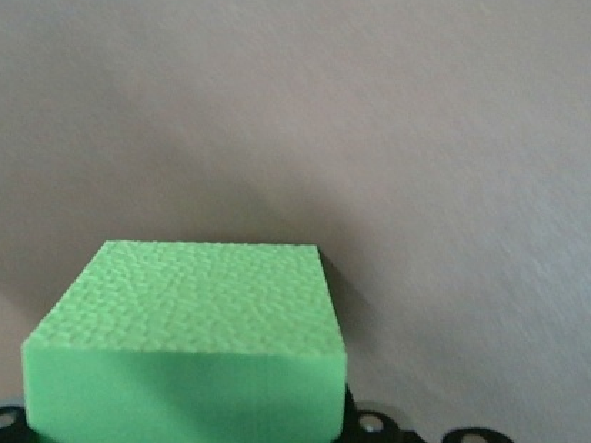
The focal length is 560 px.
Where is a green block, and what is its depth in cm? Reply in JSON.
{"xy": [184, 369], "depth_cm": 10.1}
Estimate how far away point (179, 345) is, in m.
0.10
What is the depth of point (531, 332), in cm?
15.6
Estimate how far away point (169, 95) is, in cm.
16.0
